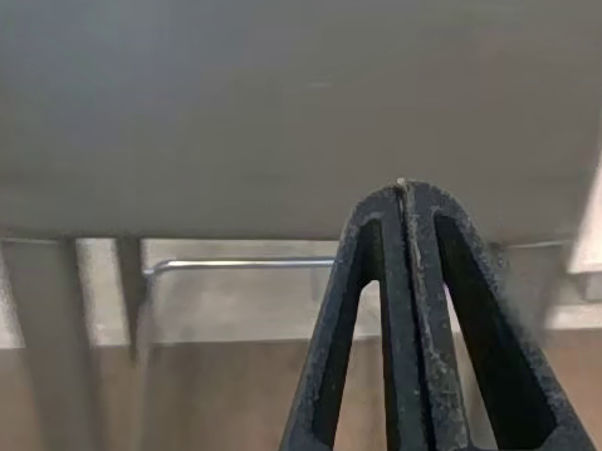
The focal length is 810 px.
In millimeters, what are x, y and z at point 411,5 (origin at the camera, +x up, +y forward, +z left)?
(114, 421, -58)

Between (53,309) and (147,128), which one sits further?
(53,309)

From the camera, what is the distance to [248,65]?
0.438 m

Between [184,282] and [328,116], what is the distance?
2.809 ft

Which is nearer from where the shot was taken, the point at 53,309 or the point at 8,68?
the point at 8,68

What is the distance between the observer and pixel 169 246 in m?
1.335

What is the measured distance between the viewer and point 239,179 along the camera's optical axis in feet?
1.580

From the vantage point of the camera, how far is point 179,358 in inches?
45.35

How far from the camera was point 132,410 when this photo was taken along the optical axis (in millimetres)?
1078

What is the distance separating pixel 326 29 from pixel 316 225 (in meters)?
0.129

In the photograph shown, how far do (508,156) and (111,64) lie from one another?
230 millimetres

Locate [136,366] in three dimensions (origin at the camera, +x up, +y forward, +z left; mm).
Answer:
(-191, 1110, 220)

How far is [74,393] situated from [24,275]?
112mm

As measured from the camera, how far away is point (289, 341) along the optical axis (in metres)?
1.178

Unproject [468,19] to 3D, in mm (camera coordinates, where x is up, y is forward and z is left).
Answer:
(108, 425, -88)

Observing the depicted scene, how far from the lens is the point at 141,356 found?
1106 mm

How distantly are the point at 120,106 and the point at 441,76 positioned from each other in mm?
177

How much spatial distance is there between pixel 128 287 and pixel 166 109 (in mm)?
623

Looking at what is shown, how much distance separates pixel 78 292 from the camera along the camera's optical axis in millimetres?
558

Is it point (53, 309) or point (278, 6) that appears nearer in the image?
point (278, 6)

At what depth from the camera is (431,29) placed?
0.429m
